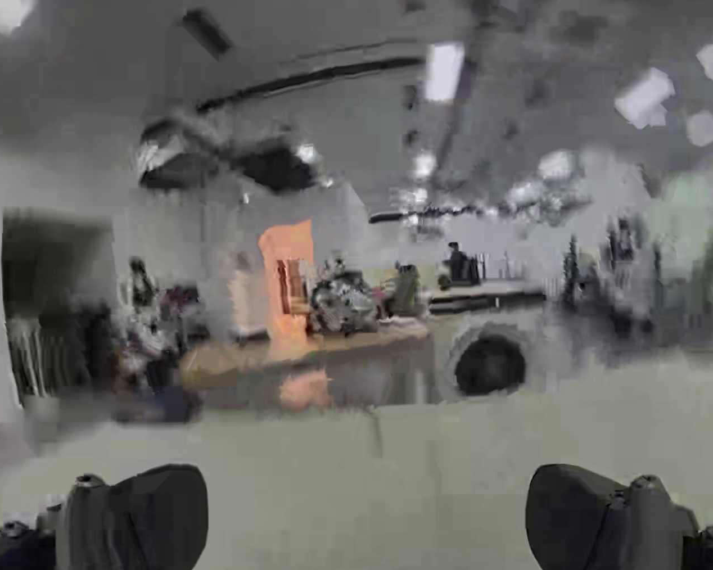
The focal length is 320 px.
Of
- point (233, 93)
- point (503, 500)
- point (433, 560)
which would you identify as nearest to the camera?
point (433, 560)

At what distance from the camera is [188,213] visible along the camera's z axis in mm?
5762

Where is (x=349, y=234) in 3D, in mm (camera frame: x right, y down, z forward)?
(-144, -1027, 6474)

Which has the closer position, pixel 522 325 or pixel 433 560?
pixel 433 560

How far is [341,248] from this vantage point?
21.268 feet

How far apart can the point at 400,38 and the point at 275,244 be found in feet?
15.218

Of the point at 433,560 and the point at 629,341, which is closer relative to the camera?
the point at 433,560

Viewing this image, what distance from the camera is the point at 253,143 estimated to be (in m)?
5.116

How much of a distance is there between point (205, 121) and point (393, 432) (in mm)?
4935

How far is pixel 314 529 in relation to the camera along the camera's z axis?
36.6cm

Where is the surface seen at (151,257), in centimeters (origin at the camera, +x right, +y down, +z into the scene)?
(-344.5, -53.5, 471.0)

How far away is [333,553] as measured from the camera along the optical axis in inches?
12.46

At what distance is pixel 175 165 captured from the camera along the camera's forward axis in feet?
16.381

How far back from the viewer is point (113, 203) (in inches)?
156.59

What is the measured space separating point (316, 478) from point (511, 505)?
1.125 feet

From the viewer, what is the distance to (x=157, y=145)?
4.562 m

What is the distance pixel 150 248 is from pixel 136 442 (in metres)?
5.183

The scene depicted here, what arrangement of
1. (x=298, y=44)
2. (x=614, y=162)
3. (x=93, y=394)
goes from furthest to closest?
(x=614, y=162) > (x=298, y=44) > (x=93, y=394)

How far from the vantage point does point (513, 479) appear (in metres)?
0.441

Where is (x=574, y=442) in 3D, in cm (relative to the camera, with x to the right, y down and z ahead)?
(45.8, 32.0, 51.2)

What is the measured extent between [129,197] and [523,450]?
5.843 metres

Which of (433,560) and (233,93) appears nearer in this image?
(433,560)

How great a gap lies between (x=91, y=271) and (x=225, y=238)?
8.776 feet
